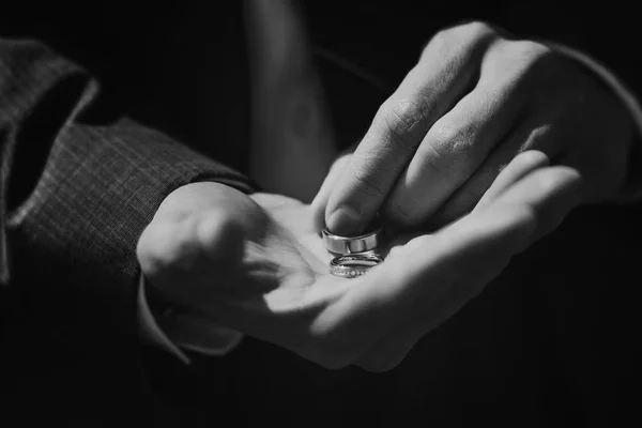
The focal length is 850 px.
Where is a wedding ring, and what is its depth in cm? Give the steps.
Pixel: (352, 242)
Endpoints: (324, 243), (381, 240)
Size in pixels = sqrt((381 - 324)^2 + (243 - 240)^2) = 57 px
Real size ≈ 2.1 cm
Distance = focal length * real size / size in pixels = 850 * 2.1 / 57 = 31.3 cm
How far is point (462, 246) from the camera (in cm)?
25.6
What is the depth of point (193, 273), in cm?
27.0
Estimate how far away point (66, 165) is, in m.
0.344
